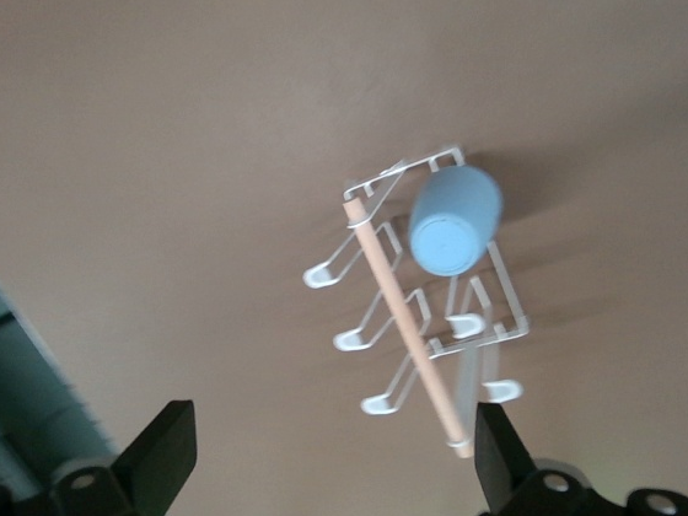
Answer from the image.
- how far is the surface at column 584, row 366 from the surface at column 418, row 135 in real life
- Approximately 327 mm.
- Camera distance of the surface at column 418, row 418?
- Approximately 641 mm.
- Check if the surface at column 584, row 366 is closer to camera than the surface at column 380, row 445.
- Yes.
